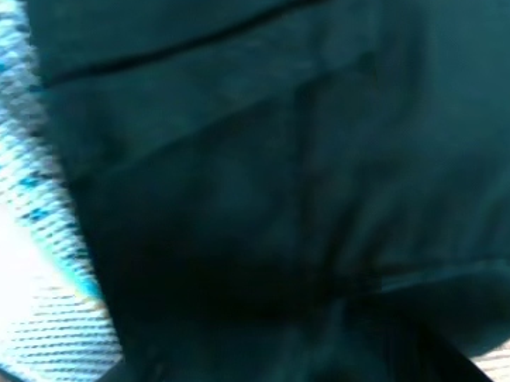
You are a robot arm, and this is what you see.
Input: Exercise: find the lateral displacement from the fingertips to the black garment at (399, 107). Give it in cm.
Output: 2.2 cm to the right
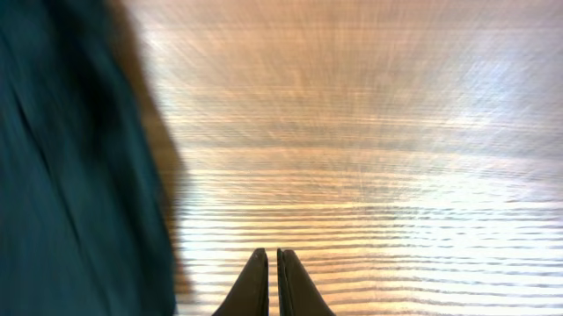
Input: Exercise: find the lateral displacement from the fingertips to the black garment at (86, 260). Give it in cm.
Output: 12.2 cm to the left
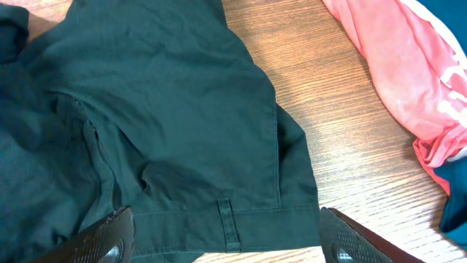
Input: Exercise: find the lateral displacement from the fingertips to the dark cloth at (147, 126). Give it in cm.
Output: 9.6 cm to the left
